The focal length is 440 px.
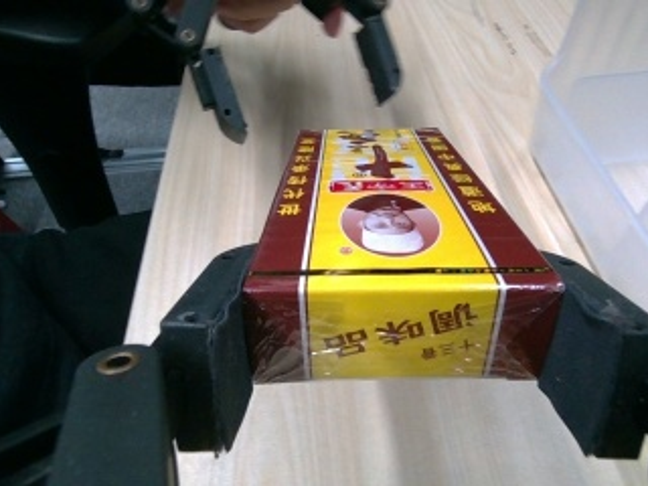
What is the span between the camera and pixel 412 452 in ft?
0.569

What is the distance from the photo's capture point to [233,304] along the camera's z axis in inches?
2.96

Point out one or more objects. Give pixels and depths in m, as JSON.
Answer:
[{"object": "box", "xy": [395, 244], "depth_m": 0.089}]

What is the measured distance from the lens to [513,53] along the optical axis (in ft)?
1.127

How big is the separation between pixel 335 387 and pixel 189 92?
9.96 inches

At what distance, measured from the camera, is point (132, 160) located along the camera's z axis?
126.9 centimetres

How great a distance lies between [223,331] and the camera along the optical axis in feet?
0.231

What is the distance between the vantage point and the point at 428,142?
0.558 feet

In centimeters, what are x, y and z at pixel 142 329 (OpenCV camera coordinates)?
(-8.7, 4.2, 21.7)

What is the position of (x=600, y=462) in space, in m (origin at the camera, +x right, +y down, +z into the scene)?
(0.108, 0.086, 0.165)

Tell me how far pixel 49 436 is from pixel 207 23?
182mm

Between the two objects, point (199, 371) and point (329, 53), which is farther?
point (329, 53)

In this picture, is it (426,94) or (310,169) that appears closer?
(310,169)

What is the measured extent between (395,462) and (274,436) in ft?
0.165

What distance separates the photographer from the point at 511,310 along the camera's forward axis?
0.077 meters

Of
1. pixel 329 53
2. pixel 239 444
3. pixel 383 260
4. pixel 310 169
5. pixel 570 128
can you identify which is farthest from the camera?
pixel 329 53

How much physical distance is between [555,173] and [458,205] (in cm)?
16.3

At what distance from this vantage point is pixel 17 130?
0.399 m
